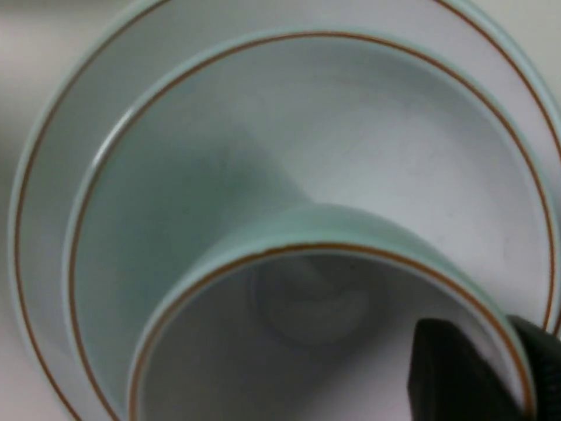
Input: what depth is the spot at pixel 291,368 at
[mm] Just the number.
Output: 167
Input: Let me know the depth of the spot at pixel 237,29. [mm] Just the number.
Output: 168
Input: i need the depth for the spot at pixel 229,401
[mm] Just the number.
Output: 157
Input: Guess how far the spot at pixel 73,376 is from the lens. [mm] Just the number.
Output: 183
Input: Tell me the distance between the spot at pixel 237,29 and the spot at pixel 287,59. [mm] Just the number.
Output: 18
Input: What's the range from the camera to the spot at pixel 287,59 in mm? Just the number.
Output: 167
Input: Tell me the distance between the spot at pixel 218,131 and the spot at pixel 73,376. [mm] Just the number.
Output: 99
Input: Estimate the distance from the camera to the spot at pixel 218,131. [mm] Just the number.
Output: 170
